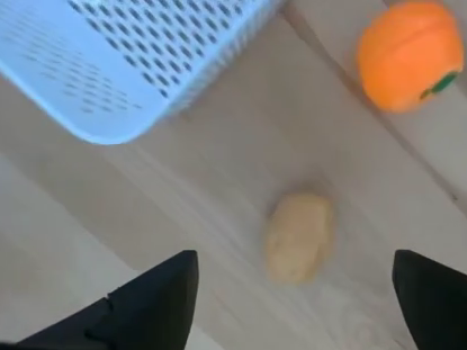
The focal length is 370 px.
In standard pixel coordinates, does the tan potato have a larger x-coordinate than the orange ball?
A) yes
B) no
B
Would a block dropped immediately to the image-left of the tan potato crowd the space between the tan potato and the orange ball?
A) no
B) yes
A
